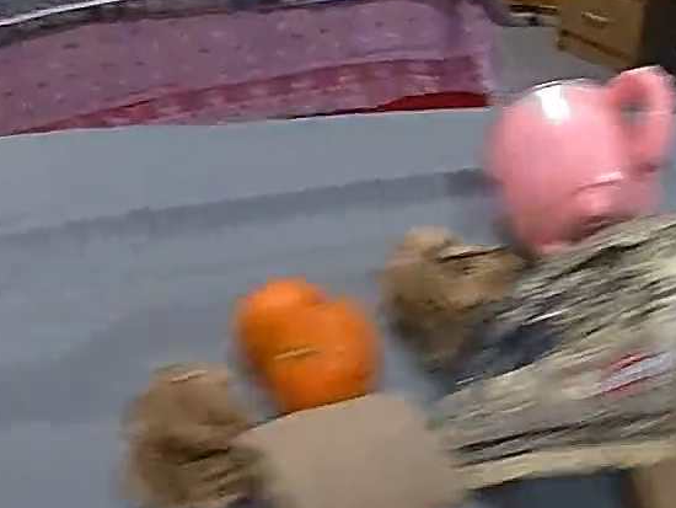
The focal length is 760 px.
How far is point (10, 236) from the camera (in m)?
0.357
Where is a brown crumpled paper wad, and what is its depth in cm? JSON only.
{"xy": [186, 443], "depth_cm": 22.0}
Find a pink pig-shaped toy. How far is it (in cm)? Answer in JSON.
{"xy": [579, 160], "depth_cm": 30.7}
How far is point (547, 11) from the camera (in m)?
2.833
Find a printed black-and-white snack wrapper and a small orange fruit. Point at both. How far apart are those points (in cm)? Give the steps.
Printed black-and-white snack wrapper: pixel (597, 363), depth ≈ 21.4 cm
Small orange fruit: pixel (305, 345), depth ≈ 26.1 cm
Gap in the image plane ≈ 8.7 cm
Depth gap = 26.1 - 21.4 = 4.7 cm
Straight-line distance = sqrt(gap in the image plane^2 + depth gap^2) = sqrt(8.7^2 + 4.7^2) = 9.9 cm
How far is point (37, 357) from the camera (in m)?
0.291
